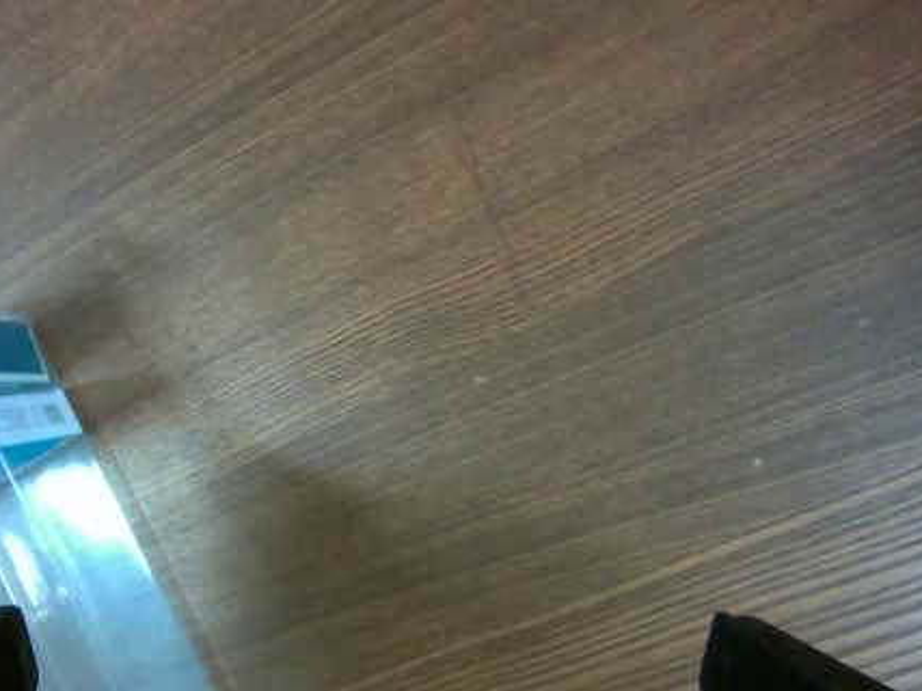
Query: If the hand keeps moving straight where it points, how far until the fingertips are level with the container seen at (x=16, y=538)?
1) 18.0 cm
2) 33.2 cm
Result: 1
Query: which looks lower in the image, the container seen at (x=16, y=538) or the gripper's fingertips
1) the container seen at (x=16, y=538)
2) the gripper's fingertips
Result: 2
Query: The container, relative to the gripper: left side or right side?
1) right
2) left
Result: 2
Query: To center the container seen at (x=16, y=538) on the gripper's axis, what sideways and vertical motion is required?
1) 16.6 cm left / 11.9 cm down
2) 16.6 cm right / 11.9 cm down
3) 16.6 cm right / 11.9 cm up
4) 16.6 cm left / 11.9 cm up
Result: 1
